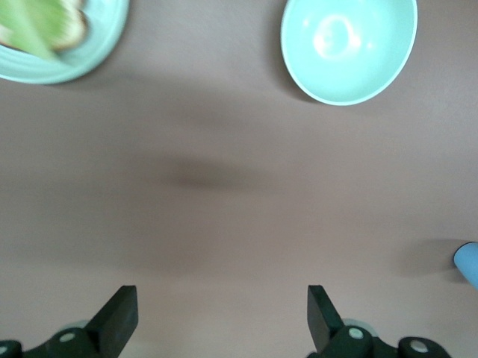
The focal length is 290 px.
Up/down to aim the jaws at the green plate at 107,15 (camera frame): up
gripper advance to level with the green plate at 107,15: 5 inches
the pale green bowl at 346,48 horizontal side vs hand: right
